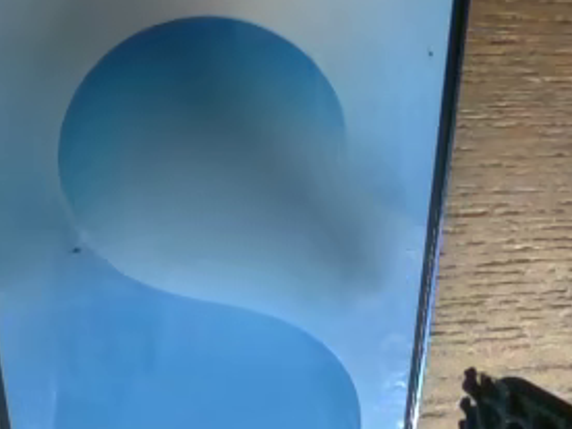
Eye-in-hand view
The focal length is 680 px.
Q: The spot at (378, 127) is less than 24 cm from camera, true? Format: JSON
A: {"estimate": true}
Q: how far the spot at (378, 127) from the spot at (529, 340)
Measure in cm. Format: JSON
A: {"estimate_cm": 6.0}
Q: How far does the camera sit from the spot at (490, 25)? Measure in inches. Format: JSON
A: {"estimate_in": 4.4}
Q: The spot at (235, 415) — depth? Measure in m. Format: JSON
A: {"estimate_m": 0.123}
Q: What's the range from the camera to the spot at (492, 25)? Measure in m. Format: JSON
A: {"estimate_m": 0.111}
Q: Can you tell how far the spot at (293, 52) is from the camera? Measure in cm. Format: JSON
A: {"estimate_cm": 9.7}
